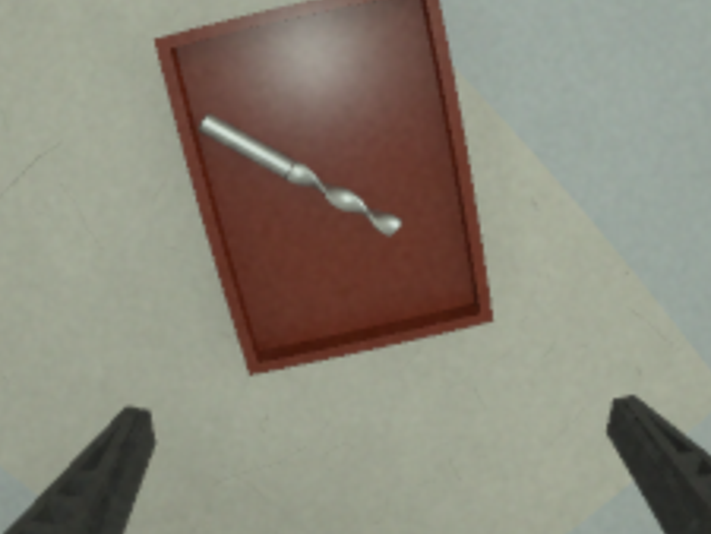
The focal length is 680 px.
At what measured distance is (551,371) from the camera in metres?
0.280

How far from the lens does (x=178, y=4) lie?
21.7 centimetres

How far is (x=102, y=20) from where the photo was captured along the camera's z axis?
0.216 metres

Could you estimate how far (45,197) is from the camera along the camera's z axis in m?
0.237

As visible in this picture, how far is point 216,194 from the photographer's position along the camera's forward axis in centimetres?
23.9

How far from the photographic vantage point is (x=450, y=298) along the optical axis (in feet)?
0.855

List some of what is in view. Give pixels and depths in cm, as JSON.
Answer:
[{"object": "tray", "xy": [352, 134], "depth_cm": 23.5}]

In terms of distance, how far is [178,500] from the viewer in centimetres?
29.2

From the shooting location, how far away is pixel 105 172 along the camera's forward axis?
0.236 metres
